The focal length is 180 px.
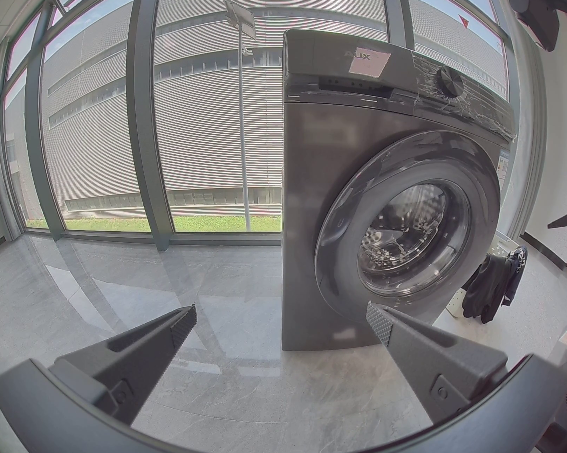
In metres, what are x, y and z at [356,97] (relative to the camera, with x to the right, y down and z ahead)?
(0.112, -0.193, 0.227)

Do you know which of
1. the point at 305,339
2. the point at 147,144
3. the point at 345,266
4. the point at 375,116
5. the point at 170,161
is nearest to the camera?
the point at 375,116

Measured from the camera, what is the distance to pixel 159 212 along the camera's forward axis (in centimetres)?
102.2

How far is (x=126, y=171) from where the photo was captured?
3.124 ft

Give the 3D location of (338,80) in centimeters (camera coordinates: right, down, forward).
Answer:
(8.2, -21.0, 21.2)

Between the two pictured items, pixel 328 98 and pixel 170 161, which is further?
pixel 170 161

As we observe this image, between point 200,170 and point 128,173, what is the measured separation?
1.793 feet

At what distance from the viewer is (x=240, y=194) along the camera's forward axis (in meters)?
1.095

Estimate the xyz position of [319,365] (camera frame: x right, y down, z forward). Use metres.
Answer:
(0.125, 0.471, 0.529)

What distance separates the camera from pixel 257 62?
0.736m

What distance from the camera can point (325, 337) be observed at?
1.694ft

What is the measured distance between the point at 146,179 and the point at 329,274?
1.086 meters

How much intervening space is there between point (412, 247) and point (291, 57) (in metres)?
0.527

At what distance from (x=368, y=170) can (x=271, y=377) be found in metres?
0.643

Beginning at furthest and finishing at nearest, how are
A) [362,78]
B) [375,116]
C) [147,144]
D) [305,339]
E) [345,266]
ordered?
[147,144], [305,339], [345,266], [375,116], [362,78]

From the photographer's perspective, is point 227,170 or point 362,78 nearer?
point 362,78

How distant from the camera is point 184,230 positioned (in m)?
1.206

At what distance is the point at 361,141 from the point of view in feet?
0.853

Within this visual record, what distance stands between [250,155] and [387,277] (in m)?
0.895

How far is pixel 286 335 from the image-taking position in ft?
1.663

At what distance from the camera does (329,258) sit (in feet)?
1.088

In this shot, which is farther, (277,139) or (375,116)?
(277,139)

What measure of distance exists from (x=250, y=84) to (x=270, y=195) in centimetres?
64.8
